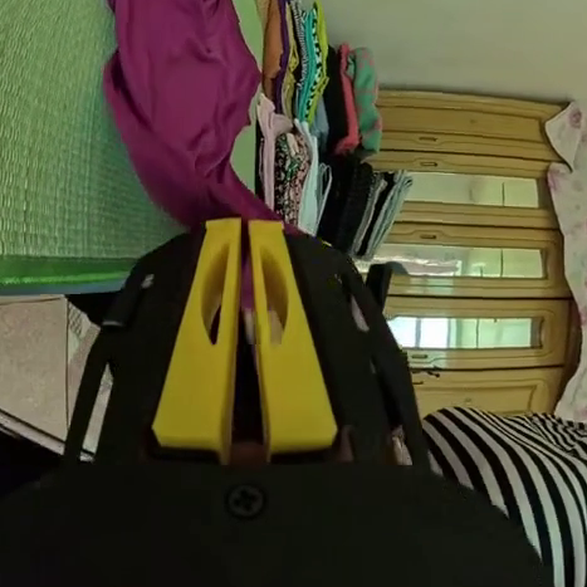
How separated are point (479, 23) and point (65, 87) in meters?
1.777

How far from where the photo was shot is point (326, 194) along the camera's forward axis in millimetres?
1523

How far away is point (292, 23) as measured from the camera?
0.988 meters

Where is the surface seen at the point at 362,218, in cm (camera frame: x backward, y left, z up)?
(-154.3, -31.3, 32.9)

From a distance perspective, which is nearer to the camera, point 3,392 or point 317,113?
point 3,392

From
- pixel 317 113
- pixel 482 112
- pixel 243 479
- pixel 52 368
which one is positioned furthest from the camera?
pixel 482 112

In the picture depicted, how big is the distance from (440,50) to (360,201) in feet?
3.131

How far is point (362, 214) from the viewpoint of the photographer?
1.542 metres

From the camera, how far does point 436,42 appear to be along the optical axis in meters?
1.395

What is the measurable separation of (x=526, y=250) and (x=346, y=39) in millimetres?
1609

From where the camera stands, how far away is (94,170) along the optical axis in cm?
29.9

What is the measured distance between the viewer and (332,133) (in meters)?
1.496

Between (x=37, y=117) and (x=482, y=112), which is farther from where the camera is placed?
(x=482, y=112)

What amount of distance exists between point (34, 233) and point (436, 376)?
2160 millimetres

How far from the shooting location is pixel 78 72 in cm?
24.7

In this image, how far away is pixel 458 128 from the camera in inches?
72.78

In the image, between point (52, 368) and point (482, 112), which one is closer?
point (52, 368)

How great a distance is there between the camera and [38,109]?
0.704 feet

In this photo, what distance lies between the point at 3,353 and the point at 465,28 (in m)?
2.177

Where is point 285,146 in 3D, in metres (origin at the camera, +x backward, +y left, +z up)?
(-0.998, 0.017, 0.439)

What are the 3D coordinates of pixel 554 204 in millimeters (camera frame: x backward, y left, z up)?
(-1795, -1618, 467)

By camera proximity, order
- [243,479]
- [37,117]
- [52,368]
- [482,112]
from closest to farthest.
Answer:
[243,479] → [37,117] → [52,368] → [482,112]

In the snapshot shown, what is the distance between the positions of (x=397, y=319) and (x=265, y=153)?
1.376 m
